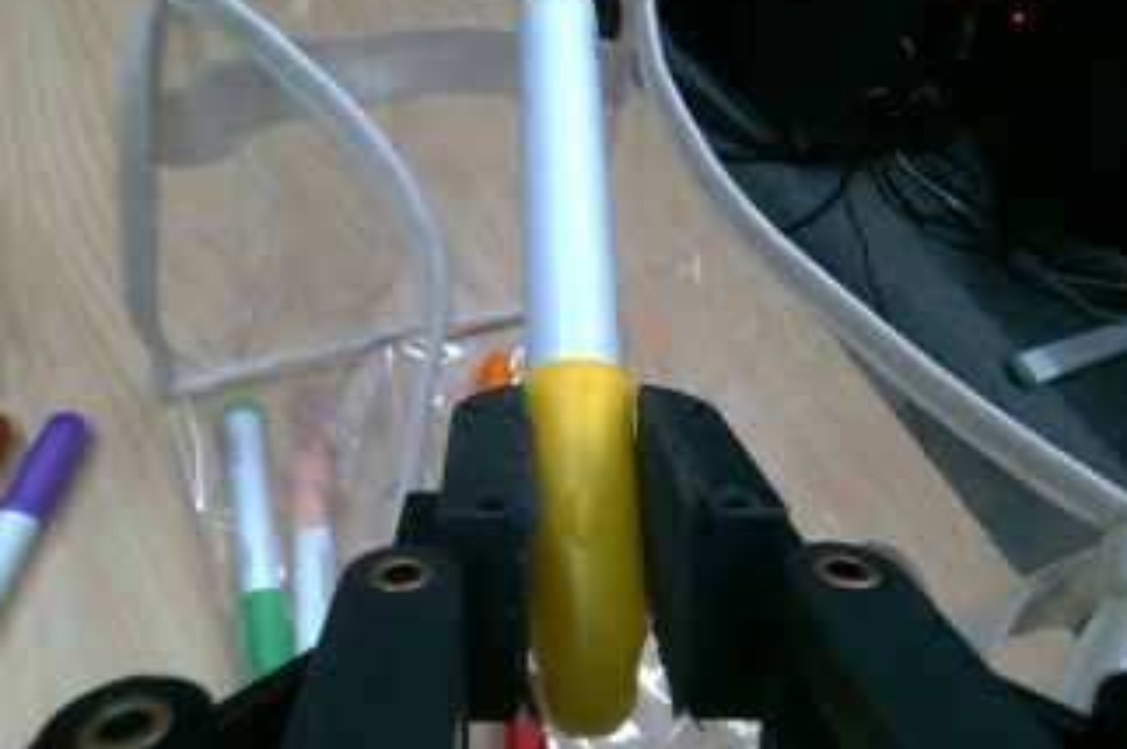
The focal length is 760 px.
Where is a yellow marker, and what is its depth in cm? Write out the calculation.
Location: (575, 386)
Opposite edges: (529, 356), (616, 354)
Apparent span = √((616 - 529)² + (356 - 354)²) = 87 px
Actual span ≈ 1.3 cm
Depth = focal length · actual span / apparent span = 760 · 1.3 / 87 = 11.4 cm
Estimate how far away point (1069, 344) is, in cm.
158.9
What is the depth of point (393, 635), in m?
0.061
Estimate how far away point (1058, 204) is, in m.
1.523
